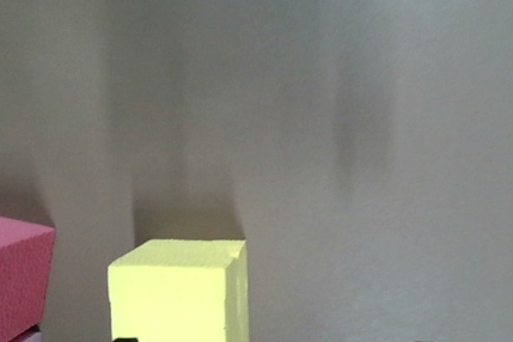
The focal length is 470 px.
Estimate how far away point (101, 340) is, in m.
0.287
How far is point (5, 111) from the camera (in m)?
0.276
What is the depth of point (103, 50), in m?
0.270
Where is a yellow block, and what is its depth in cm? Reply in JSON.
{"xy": [176, 292], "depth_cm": 22.1}
